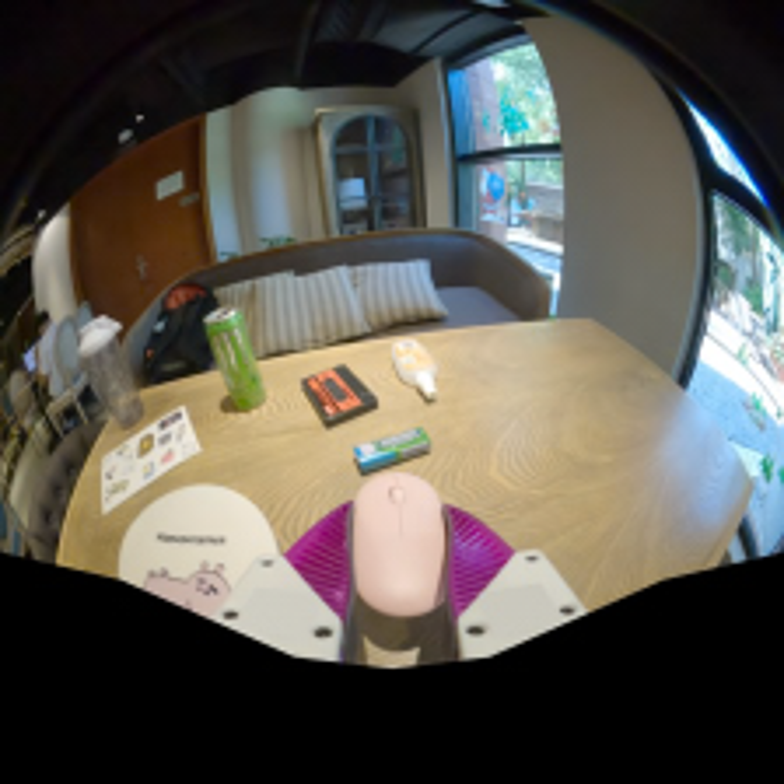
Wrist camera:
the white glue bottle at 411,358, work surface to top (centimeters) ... 2
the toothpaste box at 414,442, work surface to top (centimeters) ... 2
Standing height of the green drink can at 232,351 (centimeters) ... 15
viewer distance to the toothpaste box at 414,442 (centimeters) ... 33
